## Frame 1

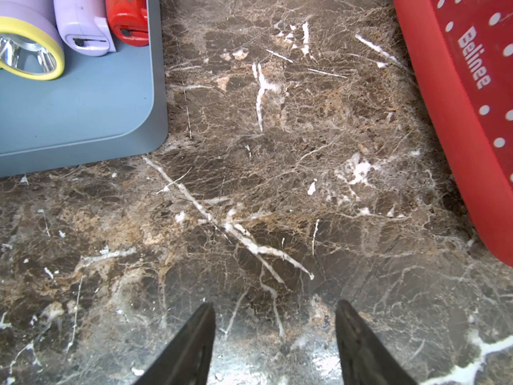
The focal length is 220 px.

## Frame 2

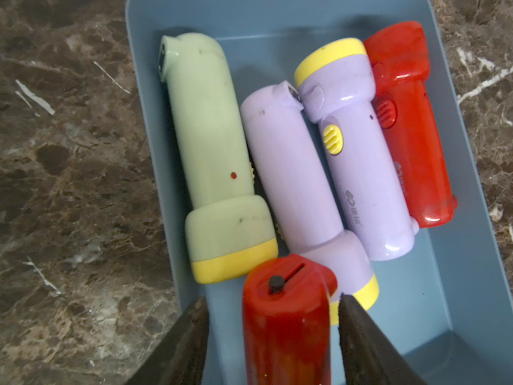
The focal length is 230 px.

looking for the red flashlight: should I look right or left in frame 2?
Right.
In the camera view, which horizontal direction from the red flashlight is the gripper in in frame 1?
Right.
